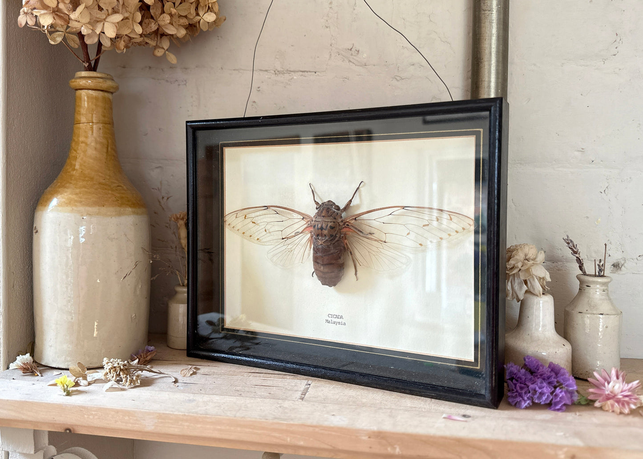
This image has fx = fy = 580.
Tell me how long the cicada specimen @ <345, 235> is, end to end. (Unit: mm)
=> 193mm
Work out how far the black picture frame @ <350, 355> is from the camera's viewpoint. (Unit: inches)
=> 18.1in
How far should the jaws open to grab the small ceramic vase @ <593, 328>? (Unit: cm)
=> 4.4cm
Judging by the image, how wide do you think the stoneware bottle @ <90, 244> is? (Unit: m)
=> 0.094m
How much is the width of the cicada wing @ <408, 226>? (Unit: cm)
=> 3.3cm
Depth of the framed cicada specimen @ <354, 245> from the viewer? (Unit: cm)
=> 46.0cm
